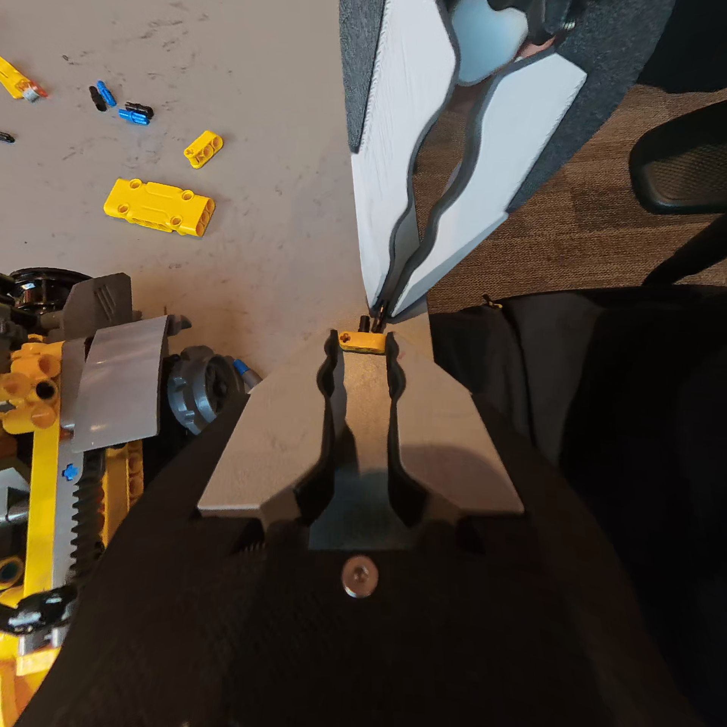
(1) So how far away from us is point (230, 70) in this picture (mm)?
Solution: 200 millimeters.
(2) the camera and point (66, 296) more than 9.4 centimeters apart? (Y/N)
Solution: Y.
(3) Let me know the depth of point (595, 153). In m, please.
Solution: 0.970 meters.
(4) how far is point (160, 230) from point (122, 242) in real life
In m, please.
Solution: 0.023 meters.
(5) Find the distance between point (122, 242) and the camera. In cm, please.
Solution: 17.3 centimeters.
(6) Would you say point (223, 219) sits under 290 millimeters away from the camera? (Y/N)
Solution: Y.
